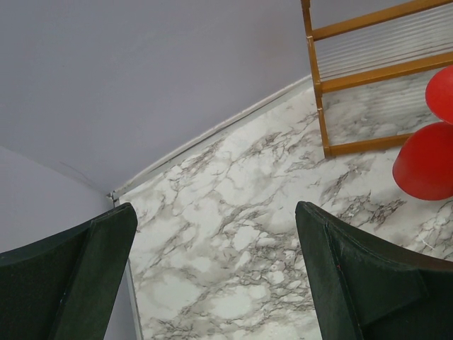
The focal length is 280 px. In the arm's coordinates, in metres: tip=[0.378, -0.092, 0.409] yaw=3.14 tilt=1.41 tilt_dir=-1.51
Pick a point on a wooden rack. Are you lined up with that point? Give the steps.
Wooden rack: at (434, 61)
Spot straight below the gripper: (305, 291)
Error right in the picture ~ 0.242 m
Error up in the picture ~ 0.272 m
Picture right, in the arm's axes = (cos(yaw), sin(yaw)) = (cos(3.14), sin(3.14)) = (-1.000, 0.002)
Picture up, in the arm's axes = (-sin(yaw), cos(yaw)) = (-0.002, -1.000)
Move = error right * picture right + error up * picture up = 0.242 * (-1.000, 0.002) + 0.272 * (-0.002, -1.000) = (-0.243, -0.272) m
Target = tip + move = (0.378, -0.092) + (-0.243, -0.272) = (0.135, -0.364) m
Distance to move = sqrt((-0.243)**2 + (-0.272)**2) = 0.365 m
Lined up (within 0.02 m)? 0.365 >= 0.02, so no
